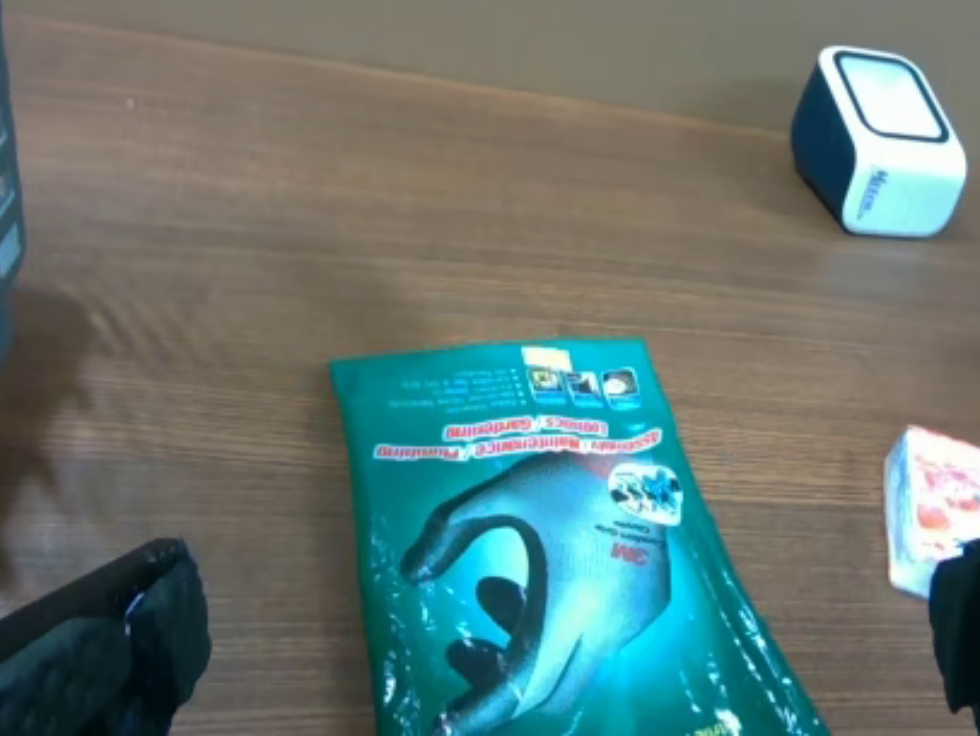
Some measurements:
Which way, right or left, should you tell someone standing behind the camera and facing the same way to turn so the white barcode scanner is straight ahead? right
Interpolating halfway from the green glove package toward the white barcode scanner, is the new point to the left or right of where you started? right
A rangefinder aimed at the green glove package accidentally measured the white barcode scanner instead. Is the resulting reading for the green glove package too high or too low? too high
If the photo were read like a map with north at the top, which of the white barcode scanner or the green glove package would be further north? the white barcode scanner
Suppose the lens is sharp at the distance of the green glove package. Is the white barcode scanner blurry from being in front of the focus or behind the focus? behind the focus
